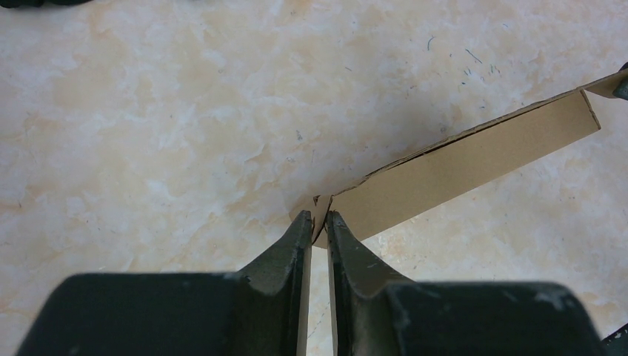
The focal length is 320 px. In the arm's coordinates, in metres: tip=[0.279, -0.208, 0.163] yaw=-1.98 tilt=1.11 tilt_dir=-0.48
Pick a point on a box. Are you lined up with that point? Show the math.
Box: pixel (423, 179)
Going straight down, the gripper lands at: (316, 221)
Offset right in the image ≈ 0.062 m
Offset up in the image ≈ 0.025 m
Image right, in the arm's axes = (cos(yaw), sin(yaw)) = (cos(-1.98), sin(-1.98)) = (-0.398, -0.917)
Image up, in the arm's axes = (-sin(yaw), cos(yaw)) = (0.917, -0.398)
Move = offset right * image right + offset up * image up = 0.062 * (-0.398, -0.917) + 0.025 * (0.917, -0.398) = (-0.002, -0.067) m
Goal = tip + move = (0.279, -0.208) + (-0.002, -0.067) = (0.277, -0.275) m
Length of the move = sqrt((-0.002)^2 + (-0.067)^2) = 0.067 m
Lined up (within 0.02 m)? 0.067 >= 0.02, so no
